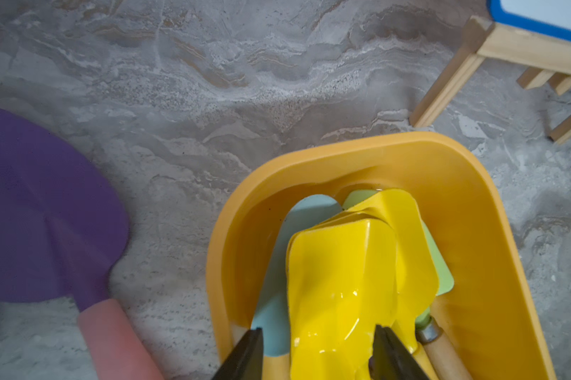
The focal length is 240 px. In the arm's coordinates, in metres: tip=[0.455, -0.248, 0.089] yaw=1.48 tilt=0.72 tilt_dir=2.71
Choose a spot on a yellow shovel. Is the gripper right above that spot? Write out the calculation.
Yellow shovel: at (337, 279)
Where the gripper would land: (312, 330)
Offset right in the image ≈ 0.009 m
Offset up in the image ≈ 0.020 m
Image right, in the arm's axes = (cos(yaw), sin(yaw)) = (cos(1.48), sin(1.48)) = (0.091, 0.996)
Image up, in the arm's axes = (-sin(yaw), cos(yaw)) = (-0.996, 0.091)
Move = offset right * image right + offset up * image up = 0.009 * (0.091, 0.996) + 0.020 * (-0.996, 0.091) = (-0.019, 0.011) m
Goal = tip + move = (0.455, -0.248) + (-0.019, 0.011) = (0.436, -0.237) m
Distance to move = sqrt((-0.019)^2 + 0.011^2) = 0.022 m
Lined up (within 0.02 m)? 0.022 >= 0.02, so no
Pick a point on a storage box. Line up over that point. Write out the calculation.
Storage box: at (481, 211)
Where the gripper would land: (312, 330)
Offset right in the image ≈ 0.110 m
Offset up in the image ≈ 0.053 m
Image right, in the arm's axes = (cos(yaw), sin(yaw)) = (cos(1.48), sin(1.48)) = (0.091, 0.996)
Image up, in the arm's axes = (-sin(yaw), cos(yaw)) = (-0.996, 0.091)
Move = offset right * image right + offset up * image up = 0.110 * (0.091, 0.996) + 0.053 * (-0.996, 0.091) = (-0.043, 0.114) m
Goal = tip + move = (0.455, -0.248) + (-0.043, 0.114) = (0.412, -0.134) m
Distance to move = sqrt((-0.043)^2 + 0.114^2) = 0.122 m
Lined up before moving (within 0.02 m)? 0.122 >= 0.02, so no
